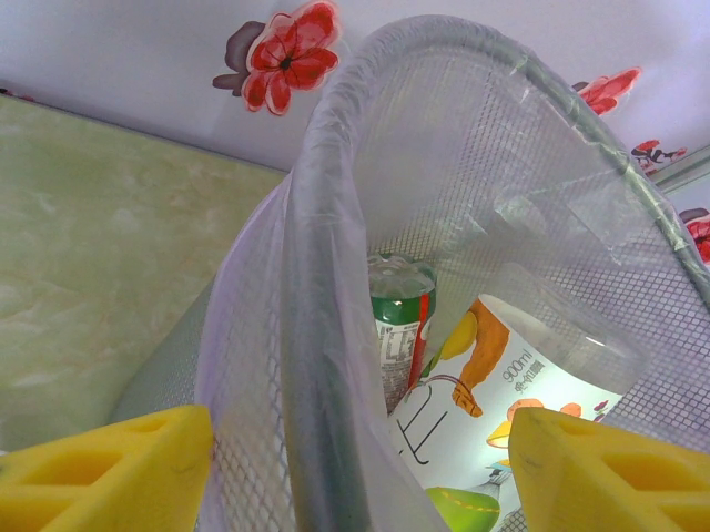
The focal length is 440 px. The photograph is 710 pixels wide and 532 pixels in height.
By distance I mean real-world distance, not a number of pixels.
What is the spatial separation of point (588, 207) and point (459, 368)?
109mm

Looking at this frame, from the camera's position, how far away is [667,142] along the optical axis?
58.3cm

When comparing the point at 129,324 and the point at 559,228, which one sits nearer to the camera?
the point at 559,228

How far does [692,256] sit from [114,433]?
0.854 feet

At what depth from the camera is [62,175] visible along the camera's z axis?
31.9 cm

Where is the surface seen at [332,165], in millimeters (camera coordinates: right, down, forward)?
(-5, -22, 98)

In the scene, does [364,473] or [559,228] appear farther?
[559,228]

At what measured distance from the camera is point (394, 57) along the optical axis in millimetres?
123

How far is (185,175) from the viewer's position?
1.262 ft

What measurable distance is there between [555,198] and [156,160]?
31.7cm

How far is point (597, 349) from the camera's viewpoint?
0.751ft

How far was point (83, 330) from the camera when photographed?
28.7 centimetres

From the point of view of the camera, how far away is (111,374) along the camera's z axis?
0.287 metres

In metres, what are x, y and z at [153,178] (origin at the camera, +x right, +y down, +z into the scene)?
(-0.169, -0.073, 0.364)

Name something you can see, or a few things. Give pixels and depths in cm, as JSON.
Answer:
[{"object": "white label", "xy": [510, 384], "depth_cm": 19.7}]

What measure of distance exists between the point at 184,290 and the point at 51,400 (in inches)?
4.45

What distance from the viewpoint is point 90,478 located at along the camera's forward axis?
0.070 metres

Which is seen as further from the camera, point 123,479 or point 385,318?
point 385,318
